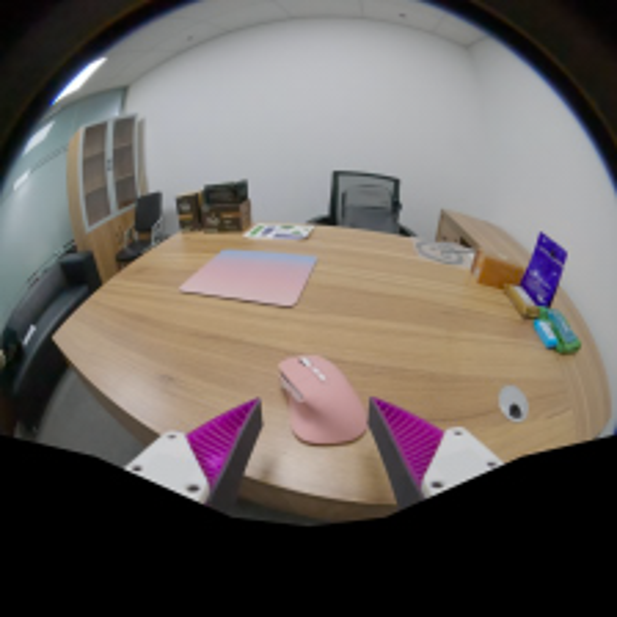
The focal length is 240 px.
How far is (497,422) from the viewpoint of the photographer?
0.207 m

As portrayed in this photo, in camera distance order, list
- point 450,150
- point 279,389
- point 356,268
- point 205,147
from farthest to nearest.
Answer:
1. point 205,147
2. point 450,150
3. point 356,268
4. point 279,389

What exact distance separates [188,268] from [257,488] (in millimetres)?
507

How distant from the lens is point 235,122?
4.872 ft

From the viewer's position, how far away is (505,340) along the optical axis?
0.329 m

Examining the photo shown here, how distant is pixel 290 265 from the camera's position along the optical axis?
0.530 m

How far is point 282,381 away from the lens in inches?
10.02

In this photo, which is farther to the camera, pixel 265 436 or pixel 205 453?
pixel 265 436

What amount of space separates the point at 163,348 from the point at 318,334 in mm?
242

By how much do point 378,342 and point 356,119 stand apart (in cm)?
175.0

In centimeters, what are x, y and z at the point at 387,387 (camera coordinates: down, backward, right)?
(9.7, -27.5, 9.6)

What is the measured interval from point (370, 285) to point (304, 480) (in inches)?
14.79

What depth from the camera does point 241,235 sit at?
71.6 centimetres

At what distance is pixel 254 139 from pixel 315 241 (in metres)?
1.547

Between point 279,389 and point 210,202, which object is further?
point 210,202

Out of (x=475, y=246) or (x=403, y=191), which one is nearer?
(x=475, y=246)

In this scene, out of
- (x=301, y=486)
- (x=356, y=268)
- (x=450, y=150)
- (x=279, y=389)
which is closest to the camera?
(x=301, y=486)

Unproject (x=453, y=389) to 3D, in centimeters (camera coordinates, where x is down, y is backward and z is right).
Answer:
(10.8, -26.2, 19.0)

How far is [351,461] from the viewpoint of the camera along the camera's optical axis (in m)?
0.201

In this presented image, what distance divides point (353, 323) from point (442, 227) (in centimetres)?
126.4

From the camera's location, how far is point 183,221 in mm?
763

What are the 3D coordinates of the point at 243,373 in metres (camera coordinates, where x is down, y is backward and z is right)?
(0.084, -0.294, -0.084)

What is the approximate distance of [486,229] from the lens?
0.996 meters
